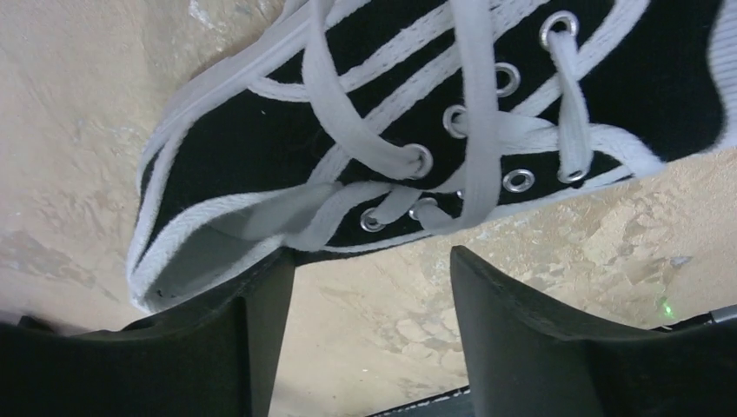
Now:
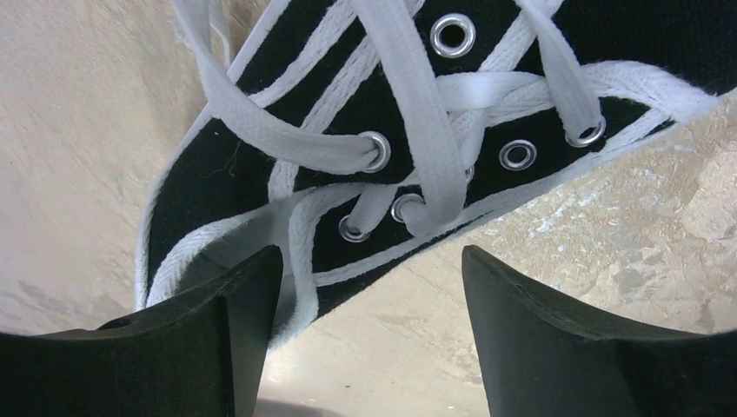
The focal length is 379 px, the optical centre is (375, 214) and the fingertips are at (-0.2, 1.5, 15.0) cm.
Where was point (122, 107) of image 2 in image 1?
[107, 56]
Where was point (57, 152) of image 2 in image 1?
[9, 81]
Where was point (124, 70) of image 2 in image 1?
[122, 23]
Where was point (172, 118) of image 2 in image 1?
[163, 80]
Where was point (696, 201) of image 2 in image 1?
[596, 236]
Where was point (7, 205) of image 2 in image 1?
out of view
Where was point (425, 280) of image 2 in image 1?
[372, 263]
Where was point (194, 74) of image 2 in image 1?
[200, 46]
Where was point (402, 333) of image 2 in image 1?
[339, 304]
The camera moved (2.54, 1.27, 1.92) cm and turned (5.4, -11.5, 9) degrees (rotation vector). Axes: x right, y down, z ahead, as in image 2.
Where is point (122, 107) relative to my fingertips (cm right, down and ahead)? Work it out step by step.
Match in image 1: (107, 56)
Lens distortion: small
Without the rotation = (107, 56) rotated by (-5.4, 11.5, -9) degrees = (198, 143)
Disparity in x = 198 - 122 = 76 px
Pixels from centre = 198 - 375 = -177 px
Depth = (focal length * move right - pixels from centre * move ahead) / disparity = (379 * 2.54 - (-177) * 1.92) / 76 = (962.66 - (-339.84)) / 76 = 1302.5 / 76 = 17.1 cm
Right of the camera ~ -11.6 cm
Down from the camera ~ -4.9 cm
Offset = (right, down, depth) - fingertips = (-11.6, -4.9, 17.1) - (-0.2, 1.5, 15.0) = (-11.4, -6.4, 2.1) cm
Is that point where the fingertips would close? no
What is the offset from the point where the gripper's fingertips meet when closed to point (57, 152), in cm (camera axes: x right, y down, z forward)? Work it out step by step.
Match in image 1: (9, 81)
Lens distortion: small
Without the rotation = (9, 81) rotated by (-5.4, 11.5, -9) degrees = (128, 180)
Disparity in x = 128 - 57 = 71 px
Pixels from centre = 128 - 375 = -247 px
Depth = (focal length * move right - pixels from centre * move ahead) / disparity = (379 * 2.54 - (-247) * 1.92) / 71 = (962.66 - (-474.24)) / 71 = 1436.9 / 71 = 20.2 cm
Right of the camera ~ -17.2 cm
Down from the camera ~ -3.4 cm
Offset = (right, down, depth) - fingertips = (-17.2, -3.4, 20.2) - (-0.2, 1.5, 15.0) = (-17.0, -4.9, 5.2) cm
Is that point where the fingertips would close? no
